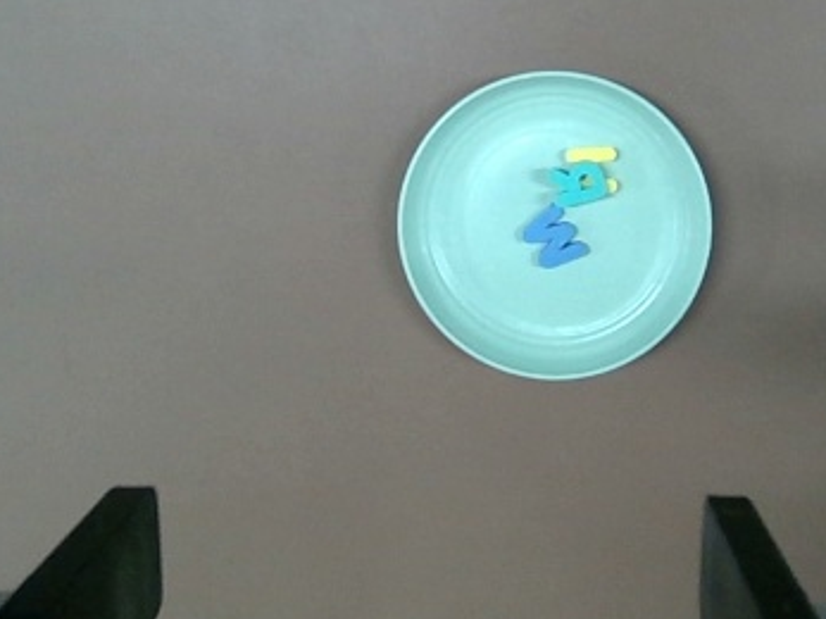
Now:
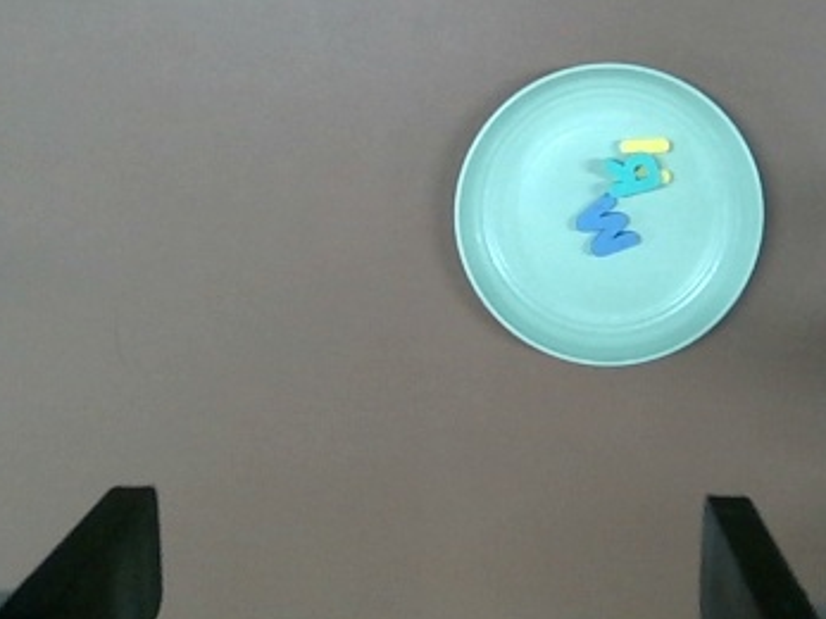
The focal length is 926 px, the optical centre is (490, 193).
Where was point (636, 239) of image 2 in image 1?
[585, 249]
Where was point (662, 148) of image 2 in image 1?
[609, 157]
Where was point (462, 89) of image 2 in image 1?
[405, 99]
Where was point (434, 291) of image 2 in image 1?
[381, 305]
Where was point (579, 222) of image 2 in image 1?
[526, 233]
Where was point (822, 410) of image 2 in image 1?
[779, 422]
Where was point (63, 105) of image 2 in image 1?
[3, 122]
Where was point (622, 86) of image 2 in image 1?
[566, 94]
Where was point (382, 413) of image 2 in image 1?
[332, 429]
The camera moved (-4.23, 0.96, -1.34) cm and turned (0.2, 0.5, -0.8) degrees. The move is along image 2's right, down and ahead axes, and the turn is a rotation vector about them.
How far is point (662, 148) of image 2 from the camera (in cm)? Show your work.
Match in image 1: (609, 157)
Lens distortion: small
Corrected for the turn = (609, 157) rotated by (-0.2, -0.5, 0.8) degrees = (601, 162)
Parallax in x = 601 - 662 = -61 px
Pixels from centre = 601 - 490 = 111 px
Depth = (focal length × move right - pixels from centre × move ahead) / parallax = (926 × (-4.23) - 111 × (-1.34)) / (-61) = (-3916.98 - (-148.74)) / (-61) = -3768.24 / (-61) = 61.8 cm
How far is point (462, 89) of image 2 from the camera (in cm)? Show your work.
Match in image 1: (405, 99)
Lens distortion: small
Corrected for the turn = (405, 99) rotated by (-0.2, -0.5, 0.8) degrees = (398, 101)
Parallax in x = 398 - 462 = -64 px
Pixels from centre = 398 - 490 = -92 px
Depth = (focal length × move right - pixels from centre × move ahead) / parallax = (926 × (-4.23) - (-92) × (-1.34)) / (-64) = (-3916.98 - 123.28) / (-64) = -4040.26 / (-64) = 63.1 cm
